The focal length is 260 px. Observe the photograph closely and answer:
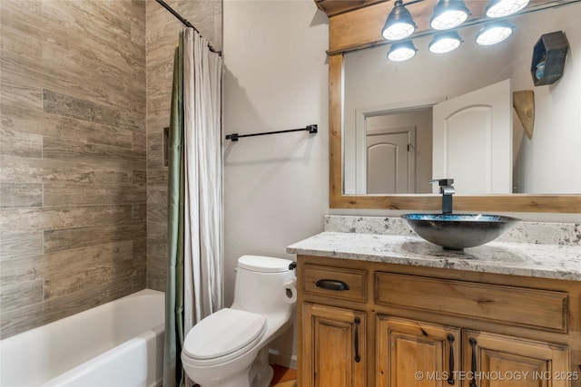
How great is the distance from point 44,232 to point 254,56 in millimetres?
1755

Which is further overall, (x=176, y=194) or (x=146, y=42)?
(x=146, y=42)

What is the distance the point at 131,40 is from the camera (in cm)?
214

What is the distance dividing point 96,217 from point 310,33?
76.6 inches

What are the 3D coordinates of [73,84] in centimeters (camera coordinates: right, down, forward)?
(-145, -73, 176)

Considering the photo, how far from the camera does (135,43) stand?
218 cm

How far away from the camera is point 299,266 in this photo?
1.14 meters

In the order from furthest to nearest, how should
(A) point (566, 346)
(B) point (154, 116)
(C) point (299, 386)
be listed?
1. (B) point (154, 116)
2. (C) point (299, 386)
3. (A) point (566, 346)

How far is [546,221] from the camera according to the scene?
3.93ft

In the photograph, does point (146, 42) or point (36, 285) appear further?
point (146, 42)

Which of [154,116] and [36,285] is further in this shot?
[154,116]

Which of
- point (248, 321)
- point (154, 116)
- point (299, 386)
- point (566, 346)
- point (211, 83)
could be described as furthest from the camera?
point (154, 116)

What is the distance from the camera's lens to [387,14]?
4.76 feet

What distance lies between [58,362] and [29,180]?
110 cm

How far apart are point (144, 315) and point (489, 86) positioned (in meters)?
2.70

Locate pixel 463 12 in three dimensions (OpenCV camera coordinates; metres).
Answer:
(0.81, -0.85, 1.23)

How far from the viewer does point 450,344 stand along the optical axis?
89 cm

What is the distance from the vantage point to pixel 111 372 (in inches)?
49.9

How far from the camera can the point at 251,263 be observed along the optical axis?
64.8 inches

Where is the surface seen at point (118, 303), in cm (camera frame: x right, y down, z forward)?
(-129, 82, 197)

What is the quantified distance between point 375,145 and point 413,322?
95 centimetres

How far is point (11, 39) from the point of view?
58.0 inches

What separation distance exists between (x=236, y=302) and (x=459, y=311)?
48.2 inches
